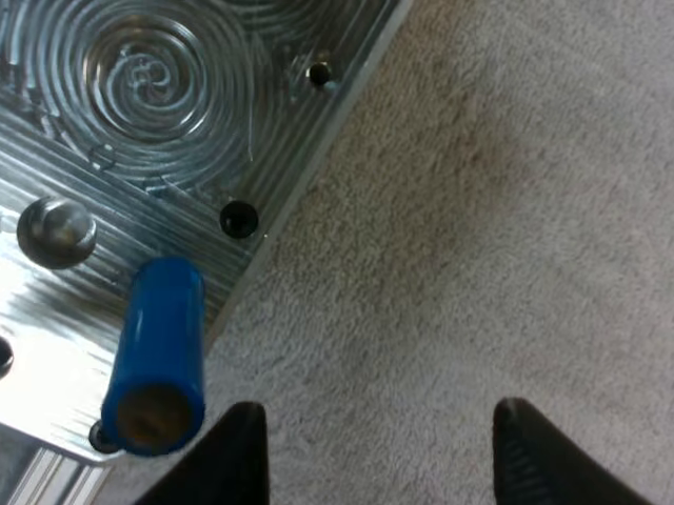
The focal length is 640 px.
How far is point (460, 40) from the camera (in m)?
0.25
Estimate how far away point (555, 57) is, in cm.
26.3
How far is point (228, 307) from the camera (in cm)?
18.0
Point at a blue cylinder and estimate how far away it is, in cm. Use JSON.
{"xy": [153, 404], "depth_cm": 11.7}
